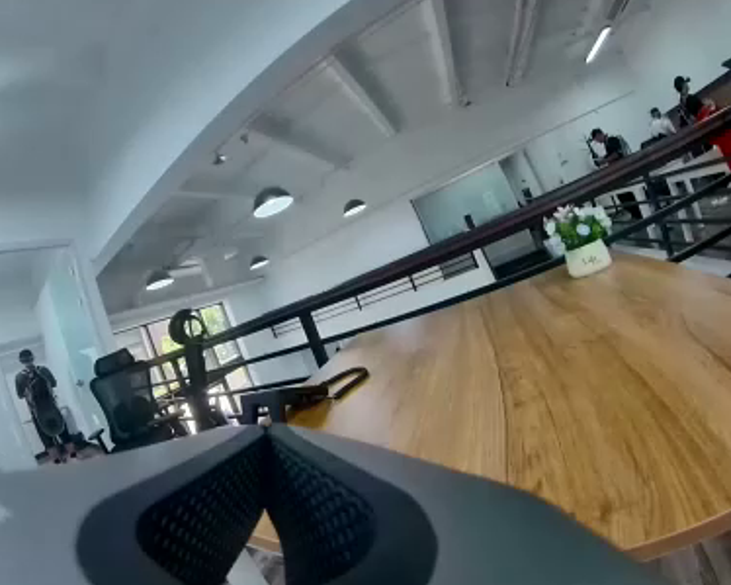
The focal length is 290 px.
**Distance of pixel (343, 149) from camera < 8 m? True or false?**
True

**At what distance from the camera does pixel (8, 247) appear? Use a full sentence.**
The camera is separated from pixel (8, 247) by 1.26 m.

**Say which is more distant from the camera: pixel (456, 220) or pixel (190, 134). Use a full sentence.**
As for pixel (456, 220) and pixel (190, 134), the farther away is pixel (456, 220).

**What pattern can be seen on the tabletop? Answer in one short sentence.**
The tabletop has a streaky brown wood grain.

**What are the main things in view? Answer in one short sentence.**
In view are a wooden table, a potted flower arrangement, a black object on the table, dark railings, an office chair, hanging lamps, windows and several people.

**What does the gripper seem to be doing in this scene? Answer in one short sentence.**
It seems to be approaching or reaching for a black object at the table's edge.

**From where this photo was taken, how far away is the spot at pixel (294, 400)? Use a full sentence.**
The camera is separated from the spot at pixel (294, 400) by 0.61 m.

